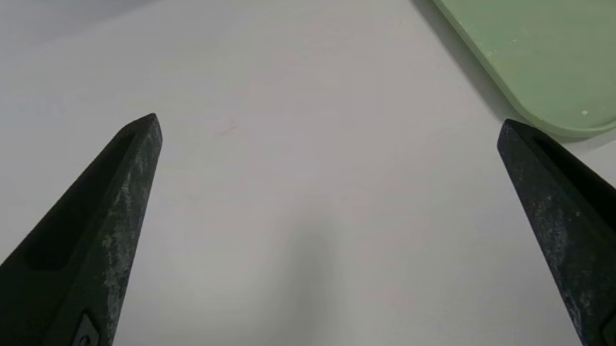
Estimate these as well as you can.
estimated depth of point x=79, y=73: 294mm
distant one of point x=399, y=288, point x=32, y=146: point x=32, y=146
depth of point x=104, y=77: 291mm
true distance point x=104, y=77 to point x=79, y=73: 19mm
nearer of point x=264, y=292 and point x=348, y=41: point x=264, y=292
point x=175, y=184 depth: 256mm
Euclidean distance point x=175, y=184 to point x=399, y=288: 133mm
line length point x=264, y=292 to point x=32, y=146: 175mm
